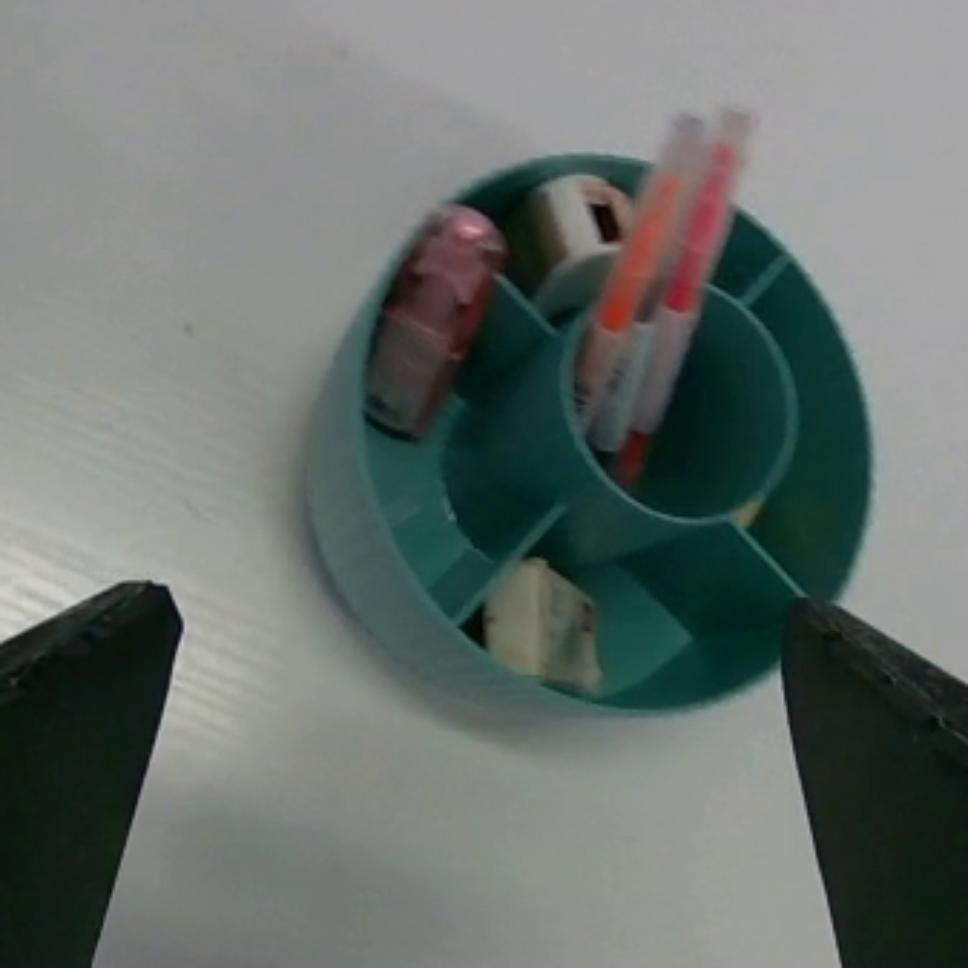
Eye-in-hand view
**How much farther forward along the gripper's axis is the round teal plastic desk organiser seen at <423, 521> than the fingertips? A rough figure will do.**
13 cm

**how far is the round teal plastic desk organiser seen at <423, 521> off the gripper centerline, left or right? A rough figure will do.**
Left: 2 cm

